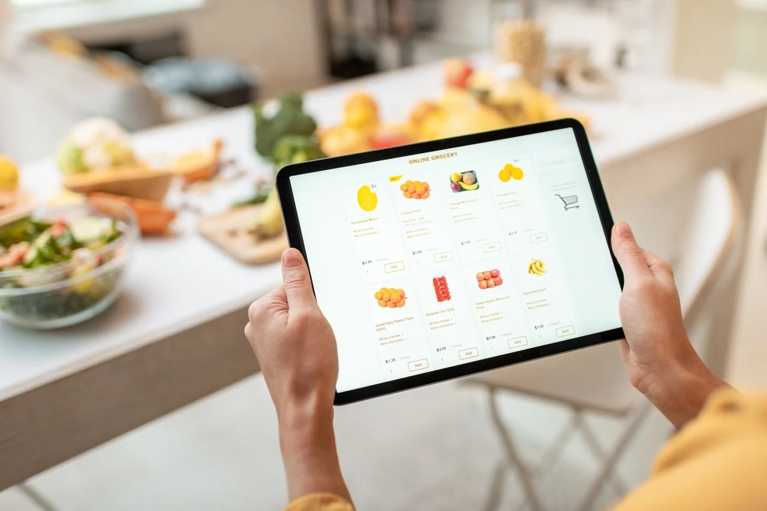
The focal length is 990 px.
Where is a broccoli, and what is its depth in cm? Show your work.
Position in the image: (281, 123)
Edges: (255, 142), (303, 104)
Apparent span = √((303 − 255)² + (142 − 104)²) = 61 px
True span ≈ 13.4 cm
Depth = focal length × true span / apparent span = 990 × 13.4 / 61 = 217.5 cm
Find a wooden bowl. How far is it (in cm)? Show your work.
Position in the image: (123, 182)
Edges: (63, 181), (170, 182)
Apparent span = √((170 − 63)² + (182 − 181)²) = 107 px
True span ≈ 20.8 cm
Depth = focal length × true span / apparent span = 990 × 20.8 / 107 = 192.4 cm
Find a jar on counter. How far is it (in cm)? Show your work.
Position in the image: (522, 48)
Edges: (504, 20), (542, 82)
Apparent span = √((542 − 504)² + (82 − 20)²) = 73 px
True span ≈ 18.6 cm
Depth = focal length × true span / apparent span = 990 × 18.6 / 73 = 252.2 cm
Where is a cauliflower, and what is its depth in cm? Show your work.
Position in the image: (94, 146)
Edges: (57, 155), (129, 138)
Apparent span = √((129 − 57)² + (155 − 138)²) = 74 px
True span ≈ 15.2 cm
Depth = focal length × true span / apparent span = 990 × 15.2 / 74 = 203.4 cm
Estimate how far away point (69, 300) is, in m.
1.64
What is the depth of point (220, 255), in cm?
186.8
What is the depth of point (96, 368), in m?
1.62
